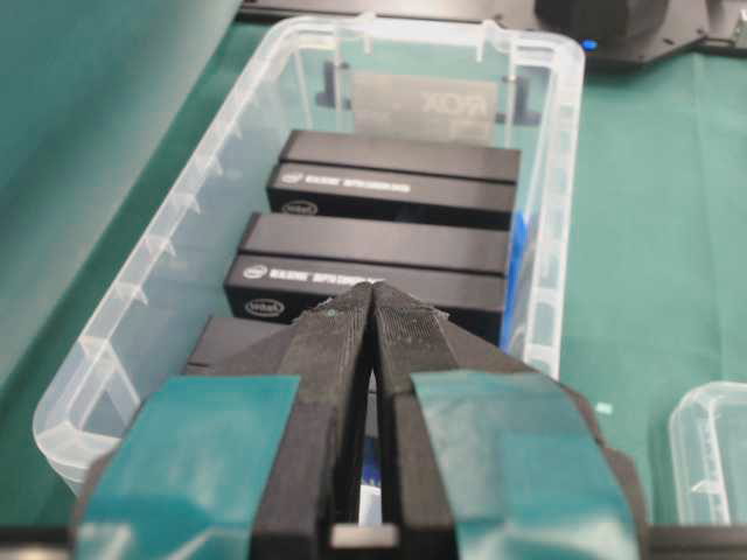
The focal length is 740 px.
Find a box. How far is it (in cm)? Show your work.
Position in the image: (367, 242)
Edge pixels: (247, 231), (507, 254)
Apparent size = √((507 − 247)² + (254 − 231)²) = 261 px
True size ≈ 13.5 cm
Depth = focal length × true size / apparent size = 740 × 13.5 / 261 = 38.3 cm
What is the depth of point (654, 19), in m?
0.672
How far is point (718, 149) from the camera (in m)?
0.590
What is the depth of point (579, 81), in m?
0.402
